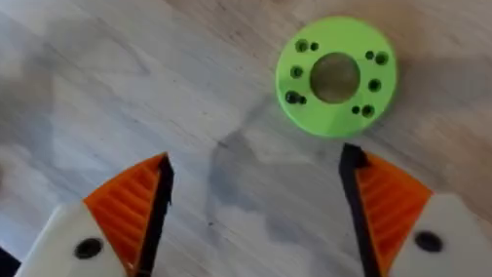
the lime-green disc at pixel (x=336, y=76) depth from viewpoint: 11 inches.
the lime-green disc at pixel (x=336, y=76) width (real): 4 inches.
